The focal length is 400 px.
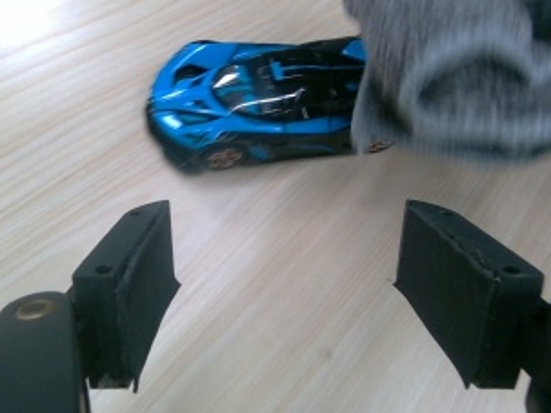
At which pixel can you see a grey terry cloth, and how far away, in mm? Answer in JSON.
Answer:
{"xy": [480, 77], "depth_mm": 131}

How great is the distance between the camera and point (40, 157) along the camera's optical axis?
0.180 meters

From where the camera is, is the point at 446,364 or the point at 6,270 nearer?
the point at 6,270

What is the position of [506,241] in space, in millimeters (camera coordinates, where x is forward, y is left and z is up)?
(230, -129, -19)

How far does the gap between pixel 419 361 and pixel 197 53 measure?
0.606ft

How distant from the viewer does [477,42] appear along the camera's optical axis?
127 mm

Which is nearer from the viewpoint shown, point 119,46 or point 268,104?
point 268,104

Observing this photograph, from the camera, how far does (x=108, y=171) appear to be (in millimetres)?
186

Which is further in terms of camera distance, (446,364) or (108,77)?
(108,77)

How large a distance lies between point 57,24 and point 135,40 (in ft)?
0.146

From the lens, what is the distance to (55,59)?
206 mm

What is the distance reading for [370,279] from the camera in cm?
19.7

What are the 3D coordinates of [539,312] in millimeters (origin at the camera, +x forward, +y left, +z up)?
(63, -40, -16)

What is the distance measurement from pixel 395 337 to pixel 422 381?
2.1 centimetres

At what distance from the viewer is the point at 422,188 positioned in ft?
0.758

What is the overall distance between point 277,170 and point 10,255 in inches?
5.15

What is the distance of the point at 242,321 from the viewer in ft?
0.565

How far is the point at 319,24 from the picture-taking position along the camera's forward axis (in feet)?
0.895
